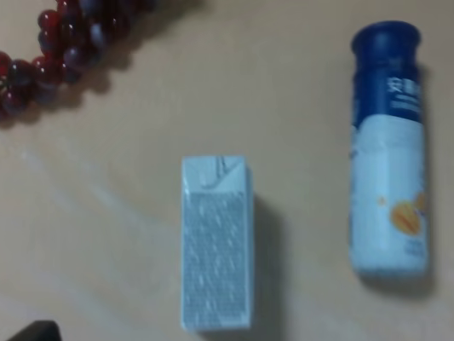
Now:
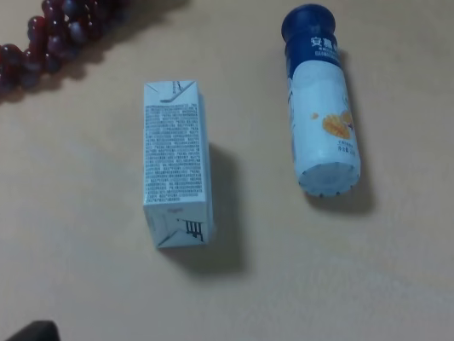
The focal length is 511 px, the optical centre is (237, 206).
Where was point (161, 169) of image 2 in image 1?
[201, 284]
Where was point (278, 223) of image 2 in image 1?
[323, 304]
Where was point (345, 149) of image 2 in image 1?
[412, 251]
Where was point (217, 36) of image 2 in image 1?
[269, 31]
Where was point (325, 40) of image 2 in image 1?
[407, 82]
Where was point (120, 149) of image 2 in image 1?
[151, 195]
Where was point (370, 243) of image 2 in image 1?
[422, 336]
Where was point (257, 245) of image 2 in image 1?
[299, 331]
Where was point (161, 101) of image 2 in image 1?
[202, 186]
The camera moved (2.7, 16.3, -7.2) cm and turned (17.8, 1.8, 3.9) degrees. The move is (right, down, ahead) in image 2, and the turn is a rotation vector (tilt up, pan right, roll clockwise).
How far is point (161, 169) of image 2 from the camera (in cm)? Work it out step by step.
In image 1: (201, 284)
Lens distortion: small
Without the rotation = (201, 284) rotated by (-17.8, -1.8, -3.9) degrees = (192, 464)
Shift in y = 464 - 169 = 295 px
Pixels from centre = 464 - 206 = 258 px
Depth = (focal length × move down - pixels from centre × move ahead) / shift = (511 × 16.3 - 258 × (-7.2)) / 295 = (8329.3 - (-1857.6)) / 295 = 10186.9 / 295 = 34.5 cm
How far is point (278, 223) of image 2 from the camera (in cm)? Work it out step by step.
In image 1: (323, 304)
Lens distortion: small
Without the rotation = (323, 304) rotated by (-17.8, -1.8, -3.9) degrees = (328, 477)
Shift in y = 477 - 223 = 254 px
Pixels from centre = 477 - 206 = 271 px
Depth = (focal length × move down - pixels from centre × move ahead) / shift = (511 × 16.3 - 271 × (-7.2)) / 254 = (8329.3 - (-1951.2)) / 254 = 10280.5 / 254 = 40.5 cm
